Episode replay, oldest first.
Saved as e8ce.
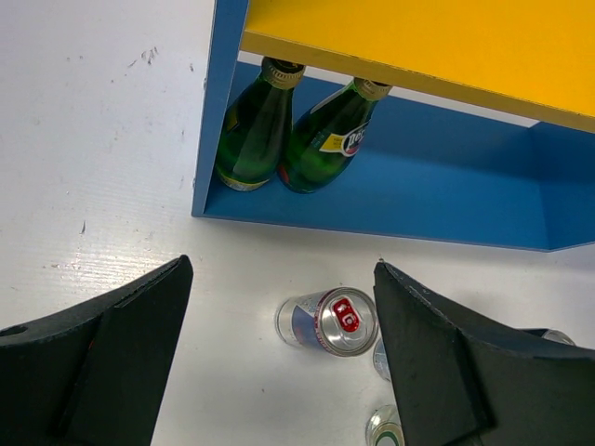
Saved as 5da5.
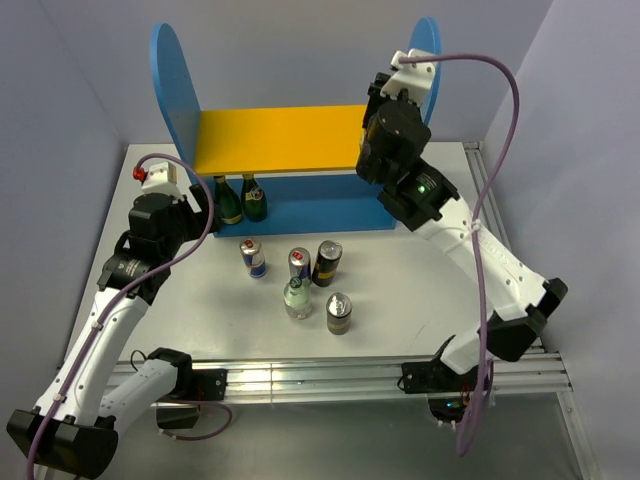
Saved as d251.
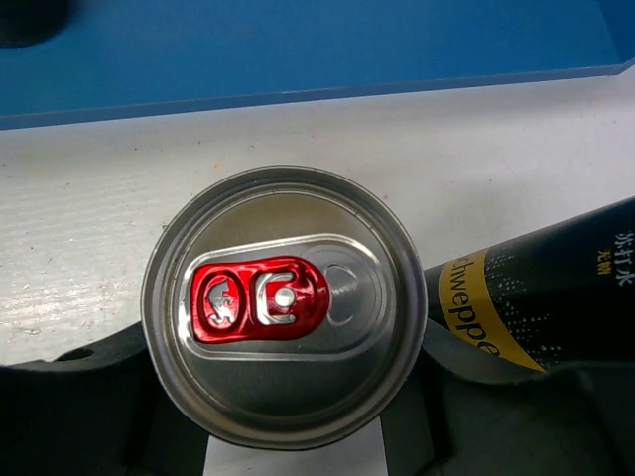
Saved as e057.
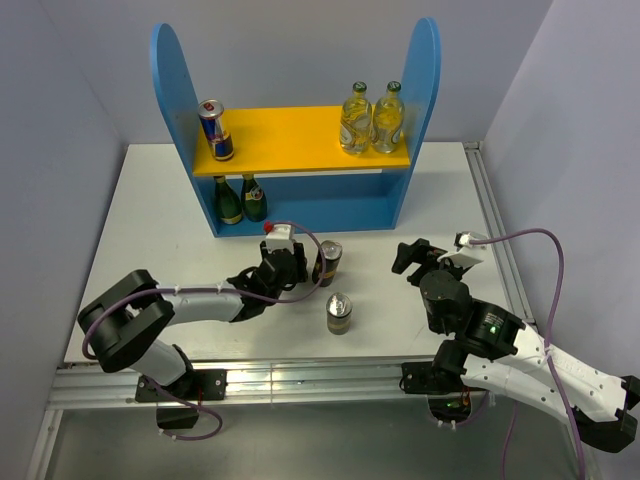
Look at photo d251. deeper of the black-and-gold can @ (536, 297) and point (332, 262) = The black-and-gold can @ (536, 297)
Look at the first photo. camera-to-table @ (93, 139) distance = 377 mm
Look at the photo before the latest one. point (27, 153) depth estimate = 192 mm
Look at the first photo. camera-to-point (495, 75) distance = 176 mm
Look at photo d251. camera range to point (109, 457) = 67 mm
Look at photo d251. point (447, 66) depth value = 246 mm
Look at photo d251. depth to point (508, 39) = 261 mm
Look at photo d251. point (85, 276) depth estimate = 186 mm
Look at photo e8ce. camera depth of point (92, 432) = 80 mm
